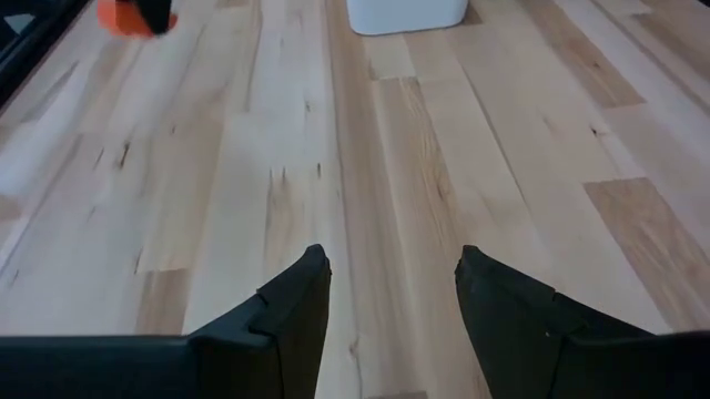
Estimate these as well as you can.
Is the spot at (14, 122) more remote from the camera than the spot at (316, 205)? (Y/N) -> Y
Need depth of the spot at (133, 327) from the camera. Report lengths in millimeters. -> 205 mm
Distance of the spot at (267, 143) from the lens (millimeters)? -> 291 mm
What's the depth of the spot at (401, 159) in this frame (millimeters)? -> 271 mm
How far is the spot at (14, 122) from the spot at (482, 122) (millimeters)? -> 421 mm
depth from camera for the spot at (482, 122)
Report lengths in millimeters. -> 289 mm
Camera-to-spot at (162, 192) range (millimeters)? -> 267 mm
